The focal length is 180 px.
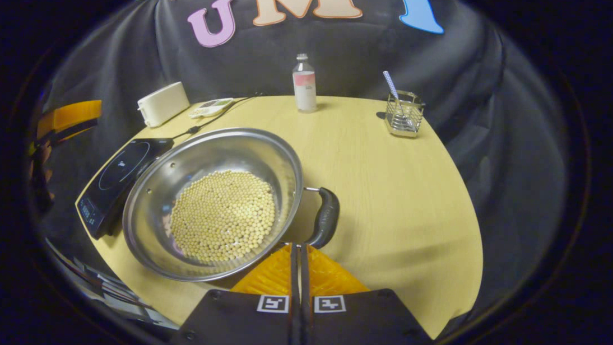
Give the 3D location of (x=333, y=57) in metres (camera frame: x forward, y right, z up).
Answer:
(0.501, 0.097, 0.448)

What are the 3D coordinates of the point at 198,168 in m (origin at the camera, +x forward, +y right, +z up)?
(0.294, -0.201, 0.009)

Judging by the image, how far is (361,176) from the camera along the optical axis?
304 mm

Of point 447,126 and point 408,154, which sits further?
point 447,126

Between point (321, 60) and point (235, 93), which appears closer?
point (321, 60)

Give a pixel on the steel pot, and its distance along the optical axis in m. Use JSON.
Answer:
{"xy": [219, 150], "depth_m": 0.296}

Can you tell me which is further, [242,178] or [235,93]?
[235,93]

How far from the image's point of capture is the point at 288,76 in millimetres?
592

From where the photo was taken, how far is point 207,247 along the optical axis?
20.1 cm

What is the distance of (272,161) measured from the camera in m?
0.27

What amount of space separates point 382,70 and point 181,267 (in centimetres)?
75.9

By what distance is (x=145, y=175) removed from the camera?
0.699ft

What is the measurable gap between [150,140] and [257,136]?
0.36 m

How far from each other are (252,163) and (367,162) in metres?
0.21

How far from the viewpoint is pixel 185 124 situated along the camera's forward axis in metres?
0.52

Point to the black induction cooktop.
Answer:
[118,171]

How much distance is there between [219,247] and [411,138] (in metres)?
0.47

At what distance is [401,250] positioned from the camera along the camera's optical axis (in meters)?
0.19

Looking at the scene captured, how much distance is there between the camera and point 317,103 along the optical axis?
562mm
